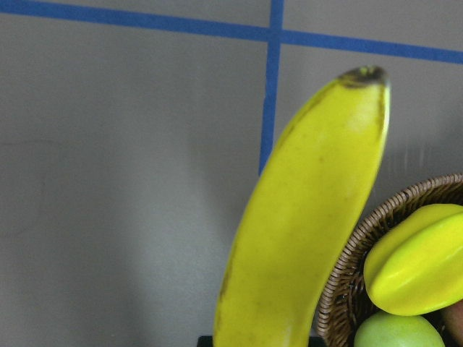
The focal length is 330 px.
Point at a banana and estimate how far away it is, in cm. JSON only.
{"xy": [309, 196], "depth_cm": 10.3}
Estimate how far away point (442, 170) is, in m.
0.284
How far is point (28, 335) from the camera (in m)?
0.256
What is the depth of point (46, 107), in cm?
23.1
